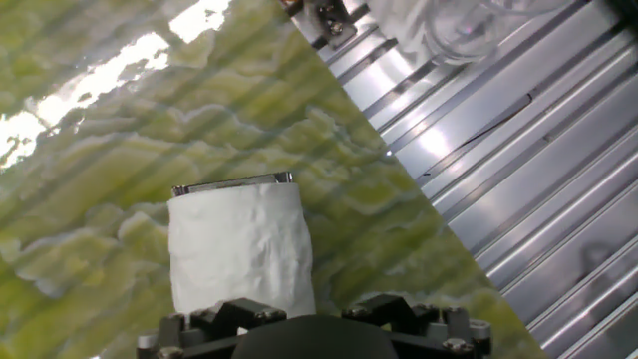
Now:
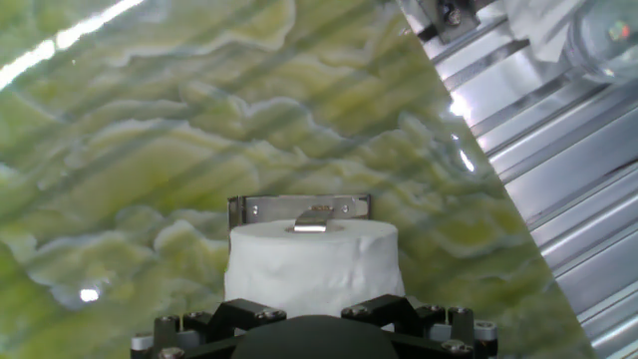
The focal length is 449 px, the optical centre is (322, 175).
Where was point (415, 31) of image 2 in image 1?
[309, 42]
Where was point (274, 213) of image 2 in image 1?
hidden
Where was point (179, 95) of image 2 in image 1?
[128, 111]
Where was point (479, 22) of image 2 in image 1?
[357, 29]
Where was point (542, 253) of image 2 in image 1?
[433, 204]
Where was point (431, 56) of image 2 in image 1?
[325, 59]
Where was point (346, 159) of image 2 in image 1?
[268, 147]
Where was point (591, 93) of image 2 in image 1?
[453, 73]
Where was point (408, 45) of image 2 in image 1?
[305, 53]
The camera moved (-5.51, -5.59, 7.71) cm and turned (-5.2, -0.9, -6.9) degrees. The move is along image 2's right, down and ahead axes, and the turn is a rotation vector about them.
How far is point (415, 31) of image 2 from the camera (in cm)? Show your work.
Match in image 1: (309, 42)
Lens distortion: small
Without the rotation = (309, 42) rotated by (5.2, 0.9, 6.9) degrees = (335, -4)
Parallax in x = 335 - 415 = -80 px
Pixels from centre = 335 - 322 = 13 px
Depth = (focal length * move right - pixels from centre * move ahead) / parallax = (449 * (-5.51) - 13 * 7.71) / (-80) = (-2473.99 - 100.23) / (-80) = -2574.22 / (-80) = 32.2 cm
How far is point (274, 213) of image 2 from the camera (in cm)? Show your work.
Match in image 1: hidden, so can't triangulate
Estimated depth: about 32.1 cm
